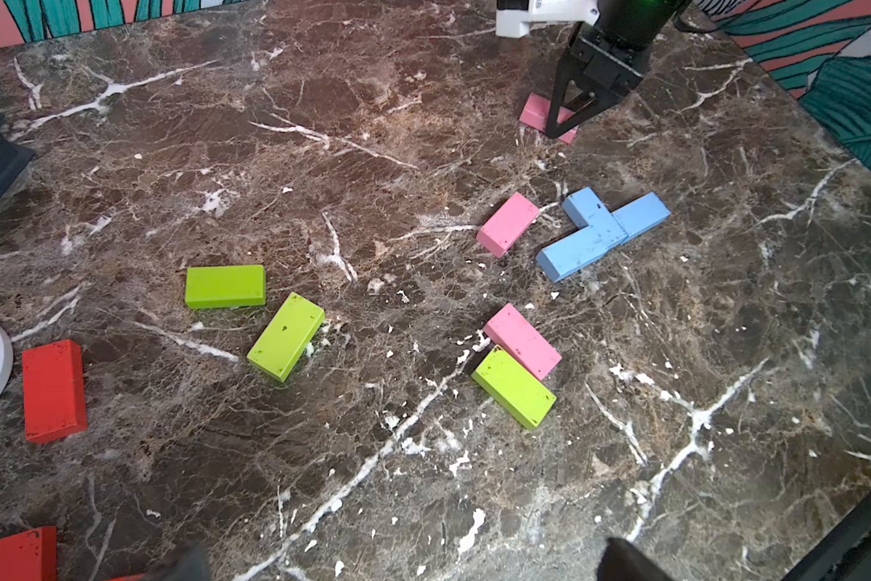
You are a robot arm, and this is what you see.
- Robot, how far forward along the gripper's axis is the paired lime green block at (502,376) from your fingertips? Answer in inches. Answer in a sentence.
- Depth-wise, along the approach, the paired lime green block at (502,376) lies in front of the fingers by 8.0 in.
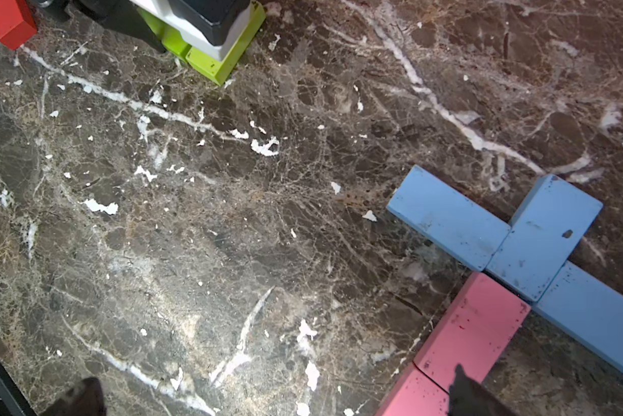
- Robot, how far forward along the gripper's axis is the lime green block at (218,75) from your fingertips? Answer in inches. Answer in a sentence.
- Depth-wise, along the approach, the lime green block at (218,75) lies in front of the fingers by 7.7 in.
